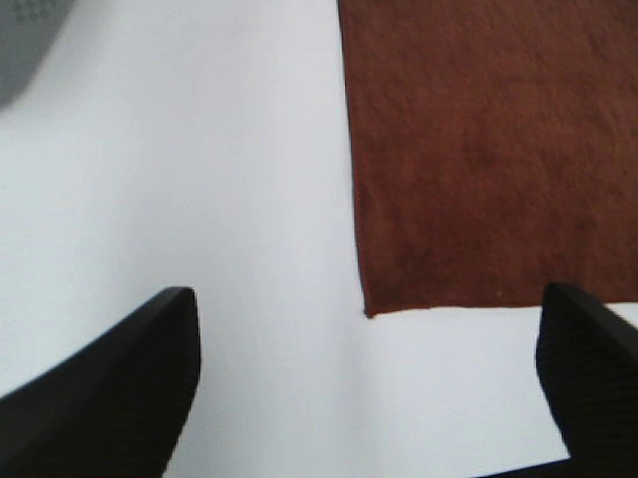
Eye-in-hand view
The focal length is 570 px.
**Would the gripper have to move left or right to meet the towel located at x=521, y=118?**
right

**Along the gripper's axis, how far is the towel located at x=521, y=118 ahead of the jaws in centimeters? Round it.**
33

